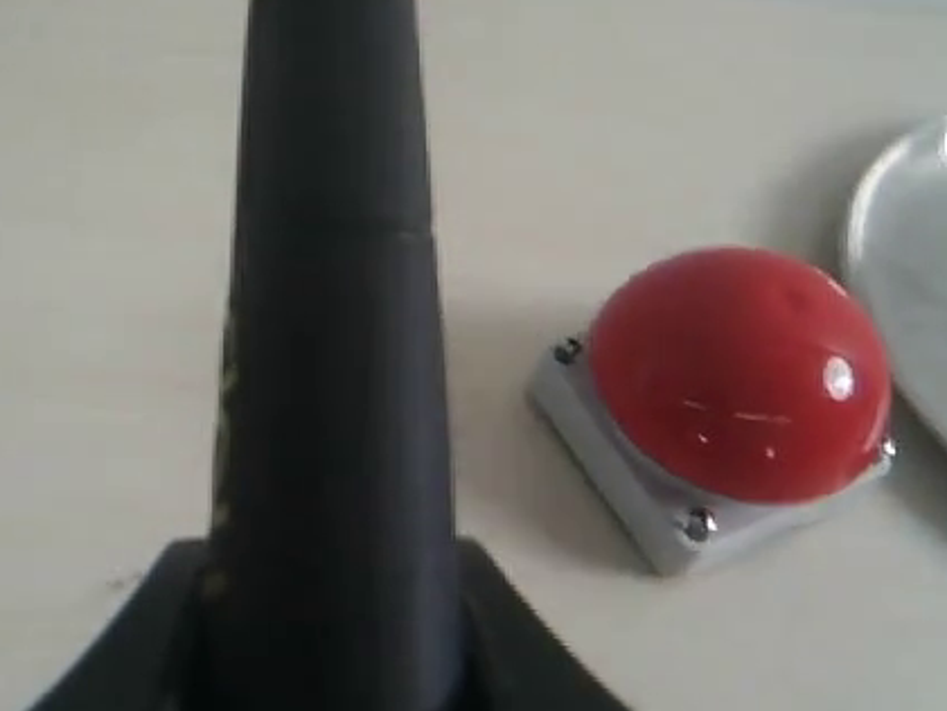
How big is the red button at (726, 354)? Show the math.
Actual size ≈ 8.5 cm
Opposite edges: (643, 271), (850, 479)
Size in the image = √((850 - 643)² + (479 - 271)²) = 293 px
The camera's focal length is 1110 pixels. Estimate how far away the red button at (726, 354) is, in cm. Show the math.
Distance from the camera = focal length · actual size / size in the image = 1110 · 8.5 / 293 = 32.2 cm
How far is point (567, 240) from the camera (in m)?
0.45
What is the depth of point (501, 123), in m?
0.49
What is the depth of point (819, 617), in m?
0.35
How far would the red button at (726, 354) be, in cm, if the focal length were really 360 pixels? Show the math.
Distance from the camera = focal length · actual size / size in the image = 360 · 8.5 / 293 = 10.4 cm
